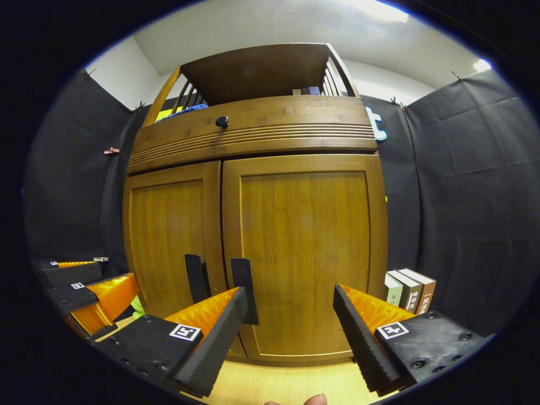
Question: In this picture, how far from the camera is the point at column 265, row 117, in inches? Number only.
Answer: 12.3

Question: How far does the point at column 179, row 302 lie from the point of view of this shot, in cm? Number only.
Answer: 30.3

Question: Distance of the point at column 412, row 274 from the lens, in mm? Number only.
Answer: 355

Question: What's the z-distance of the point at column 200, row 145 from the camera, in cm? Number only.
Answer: 32.6

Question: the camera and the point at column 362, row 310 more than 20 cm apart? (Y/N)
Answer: N

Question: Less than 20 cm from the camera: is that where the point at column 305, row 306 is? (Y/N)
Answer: N

